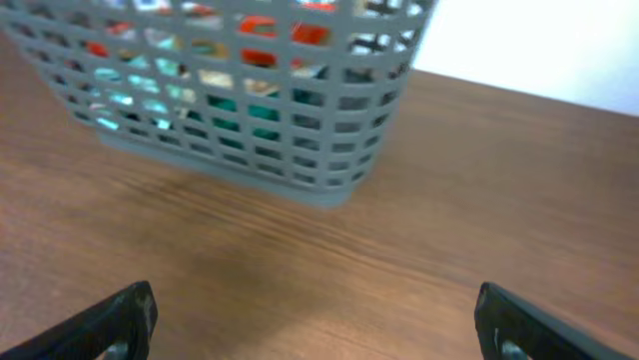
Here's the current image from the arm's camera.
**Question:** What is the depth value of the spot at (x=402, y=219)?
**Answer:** 34.6 cm

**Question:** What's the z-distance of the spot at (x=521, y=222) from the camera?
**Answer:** 35.4 cm

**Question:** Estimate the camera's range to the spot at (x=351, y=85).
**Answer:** 21.5 cm

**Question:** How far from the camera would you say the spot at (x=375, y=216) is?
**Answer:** 34.7 cm

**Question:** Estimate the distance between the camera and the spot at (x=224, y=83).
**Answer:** 25.1 cm

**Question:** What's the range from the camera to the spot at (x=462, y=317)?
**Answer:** 27.7 cm

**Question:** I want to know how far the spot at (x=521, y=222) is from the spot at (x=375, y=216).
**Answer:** 16.3 cm

